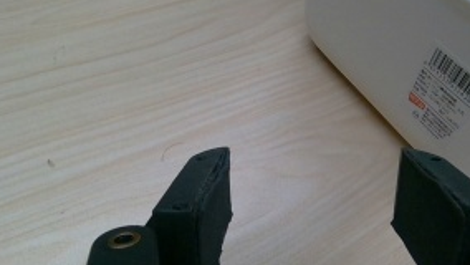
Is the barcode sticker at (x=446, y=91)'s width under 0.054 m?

yes

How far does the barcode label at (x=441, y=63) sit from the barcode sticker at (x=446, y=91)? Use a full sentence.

The direct distance between the barcode sticker at (x=446, y=91) and the barcode label at (x=441, y=63) works out to 0.012 m.

